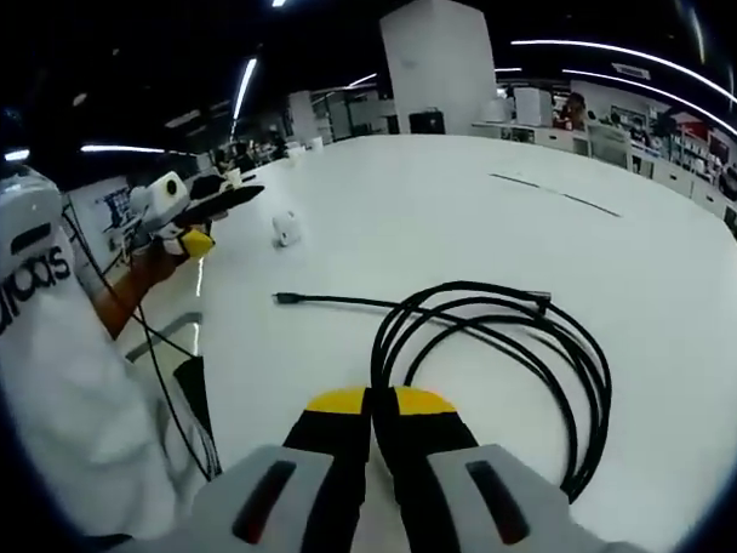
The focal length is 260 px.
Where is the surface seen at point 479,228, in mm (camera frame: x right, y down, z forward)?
(142, -62, 303)

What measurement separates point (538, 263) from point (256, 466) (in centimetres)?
27.8

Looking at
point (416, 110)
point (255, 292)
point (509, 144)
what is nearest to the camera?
point (255, 292)

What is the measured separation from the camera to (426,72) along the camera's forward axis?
7.870 feet

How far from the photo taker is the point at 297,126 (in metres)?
5.597

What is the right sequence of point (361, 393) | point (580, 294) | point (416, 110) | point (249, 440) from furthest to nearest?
point (416, 110), point (580, 294), point (249, 440), point (361, 393)

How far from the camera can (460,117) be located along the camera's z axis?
254.2 centimetres

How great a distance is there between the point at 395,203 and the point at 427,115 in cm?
286.7

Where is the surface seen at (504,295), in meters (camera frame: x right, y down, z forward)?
(0.113, 0.016, 0.190)

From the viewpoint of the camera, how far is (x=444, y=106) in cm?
252.3

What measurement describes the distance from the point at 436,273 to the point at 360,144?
132.0 centimetres

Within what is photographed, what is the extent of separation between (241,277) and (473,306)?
28.3cm

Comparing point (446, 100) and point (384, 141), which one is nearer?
point (384, 141)

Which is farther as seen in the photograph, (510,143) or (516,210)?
(510,143)

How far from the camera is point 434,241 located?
0.293 m

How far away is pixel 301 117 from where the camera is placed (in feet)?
18.039

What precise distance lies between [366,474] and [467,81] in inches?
141.99

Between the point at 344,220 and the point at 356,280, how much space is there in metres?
0.171

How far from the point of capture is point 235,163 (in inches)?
160.77

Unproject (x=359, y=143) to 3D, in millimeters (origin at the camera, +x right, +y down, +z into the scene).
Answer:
(-61, -811, 1415)

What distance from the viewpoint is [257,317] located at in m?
0.240

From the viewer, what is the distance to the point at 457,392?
0.465ft

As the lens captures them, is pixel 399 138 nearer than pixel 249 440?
No
